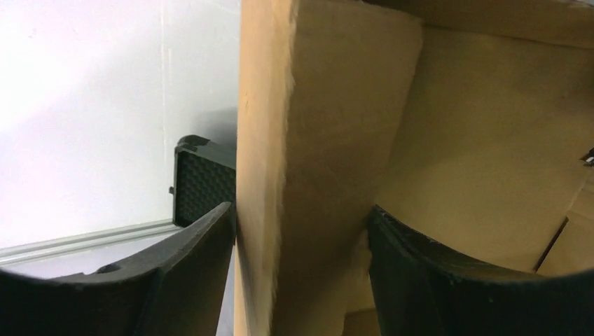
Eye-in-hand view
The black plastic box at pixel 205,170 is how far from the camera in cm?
About 57.0 cm.

